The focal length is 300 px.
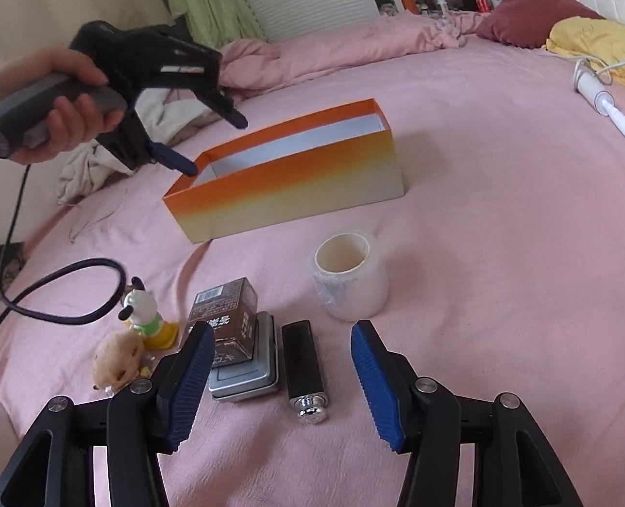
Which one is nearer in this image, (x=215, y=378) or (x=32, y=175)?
(x=215, y=378)

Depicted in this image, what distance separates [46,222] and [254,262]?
0.975 m

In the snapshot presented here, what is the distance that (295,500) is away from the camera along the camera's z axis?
104mm

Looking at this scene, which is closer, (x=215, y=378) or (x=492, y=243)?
(x=215, y=378)

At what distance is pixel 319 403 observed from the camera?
0.135 metres

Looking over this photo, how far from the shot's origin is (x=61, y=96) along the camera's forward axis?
0.385 feet

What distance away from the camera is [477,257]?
0.579 ft

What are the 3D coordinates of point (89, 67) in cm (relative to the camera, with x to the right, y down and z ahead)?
(-15.0, -13.1, 13.2)

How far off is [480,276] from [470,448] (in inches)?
4.05

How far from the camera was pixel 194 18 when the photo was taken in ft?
3.509

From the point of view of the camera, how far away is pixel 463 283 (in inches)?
6.61

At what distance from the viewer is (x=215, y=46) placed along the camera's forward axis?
1.164 meters

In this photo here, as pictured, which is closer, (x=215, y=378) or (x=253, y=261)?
(x=215, y=378)

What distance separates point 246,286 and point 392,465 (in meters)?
0.135

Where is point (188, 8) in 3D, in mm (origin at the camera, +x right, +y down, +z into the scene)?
(-594, -1262, 1043)

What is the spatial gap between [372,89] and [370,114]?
0.301 meters

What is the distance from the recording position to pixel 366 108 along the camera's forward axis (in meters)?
0.320

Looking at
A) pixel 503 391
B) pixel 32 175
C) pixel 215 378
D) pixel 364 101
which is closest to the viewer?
pixel 503 391

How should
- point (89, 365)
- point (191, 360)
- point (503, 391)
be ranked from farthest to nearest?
point (89, 365)
point (503, 391)
point (191, 360)

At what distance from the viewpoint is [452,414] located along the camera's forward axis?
0.217 feet

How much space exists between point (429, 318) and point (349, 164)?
14.2 cm

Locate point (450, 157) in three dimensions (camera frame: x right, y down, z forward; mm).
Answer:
(143, -96, 271)

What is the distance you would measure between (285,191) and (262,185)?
2.1cm
